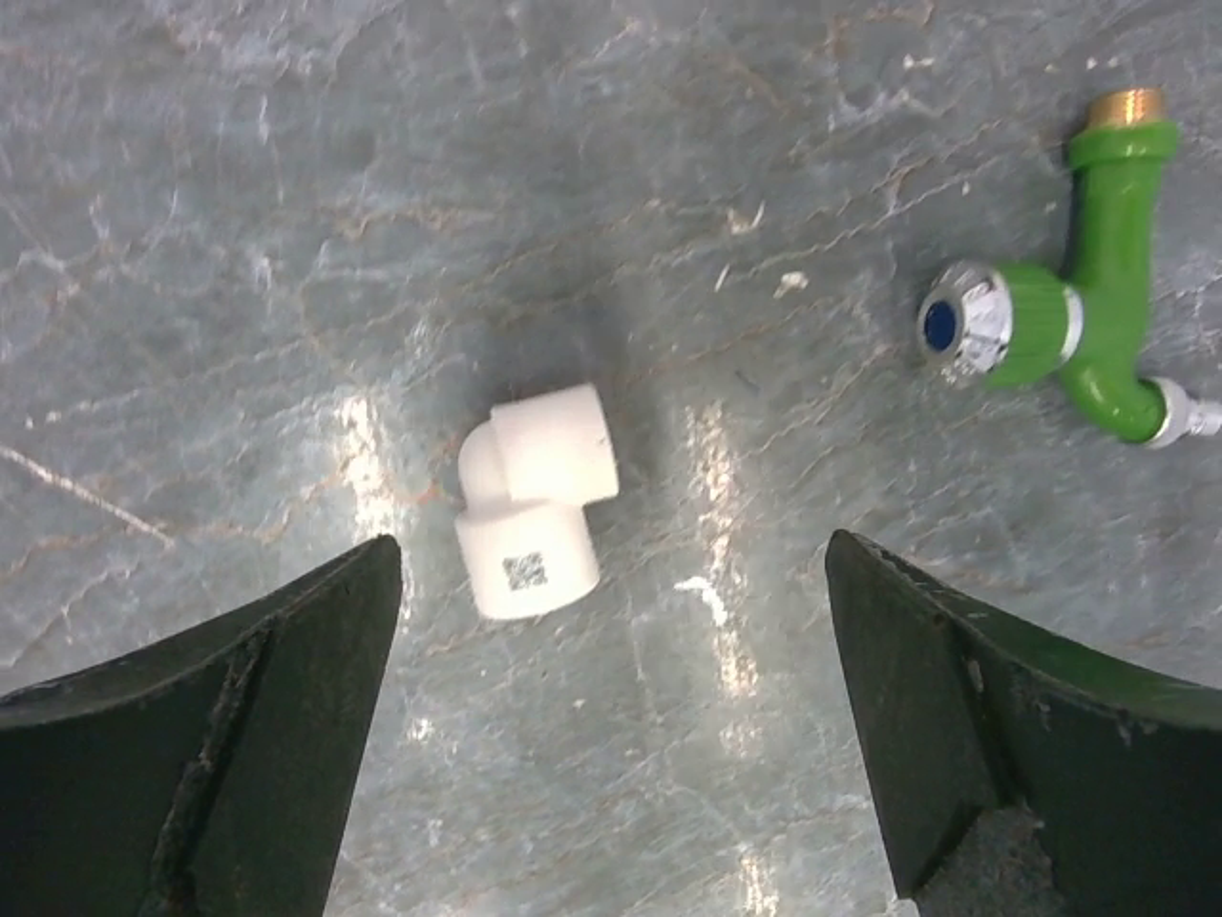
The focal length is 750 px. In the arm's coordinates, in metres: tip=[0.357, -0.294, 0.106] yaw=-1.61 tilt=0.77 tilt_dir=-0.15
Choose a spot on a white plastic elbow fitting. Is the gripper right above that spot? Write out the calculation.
White plastic elbow fitting: pixel (537, 463)
Spot straight below the gripper: (593, 502)
Error right in the picture ≈ -0.014 m
Error up in the picture ≈ 0.011 m
Picture right, in the arm's axes = (cos(yaw), sin(yaw)) = (cos(-1.61), sin(-1.61)) = (-0.039, -0.999)
Picture up, in the arm's axes = (-sin(yaw), cos(yaw)) = (0.999, -0.039)
Move = error right × picture right + error up × picture up = -0.014 × (-0.039, -0.999) + 0.011 × (0.999, -0.039) = (0.012, 0.014) m
Target = tip + move = (0.357, -0.294) + (0.012, 0.014) = (0.369, -0.280) m
Length of the move = √(0.012² + 0.014²) = 0.018 m
Lined up (within 0.02 m)? 0.018 < 0.02, so yes
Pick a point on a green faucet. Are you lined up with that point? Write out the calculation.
Green faucet: pixel (1007, 323)
Spot straight below the gripper: (593, 502)
Error right in the picture ≈ 0.115 m
Error up in the picture ≈ 0.049 m
Picture right, in the arm's axes = (cos(yaw), sin(yaw)) = (cos(-1.61), sin(-1.61)) = (-0.039, -0.999)
Picture up, in the arm's axes = (-sin(yaw), cos(yaw)) = (0.999, -0.039)
Move = error right × picture right + error up × picture up = 0.115 × (-0.039, -0.999) + 0.049 × (0.999, -0.039) = (0.044, -0.117) m
Target = tip + move = (0.357, -0.294) + (0.044, -0.117) = (0.401, -0.411) m
Length of the move = √(0.044² + (-0.117)²) = 0.125 m
Lined up (within 0.02 m)? 0.125 ≥ 0.02, so no
